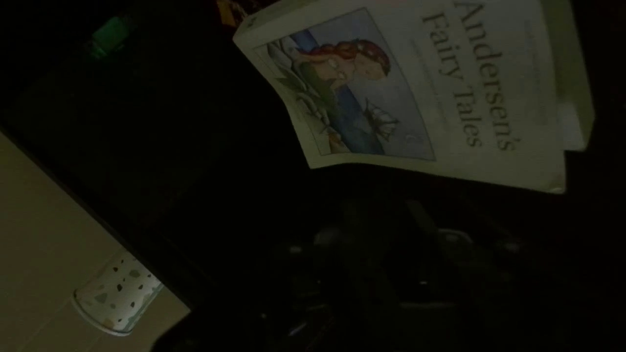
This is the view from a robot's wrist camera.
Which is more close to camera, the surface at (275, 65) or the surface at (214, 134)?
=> surface at (275, 65)
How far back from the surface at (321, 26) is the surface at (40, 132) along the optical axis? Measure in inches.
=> 4.3
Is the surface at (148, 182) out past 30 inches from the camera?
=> No
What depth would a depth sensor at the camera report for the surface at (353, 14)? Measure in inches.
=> 7.2
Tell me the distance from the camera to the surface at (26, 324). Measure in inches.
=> 24.8
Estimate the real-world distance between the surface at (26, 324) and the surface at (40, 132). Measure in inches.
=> 19.8
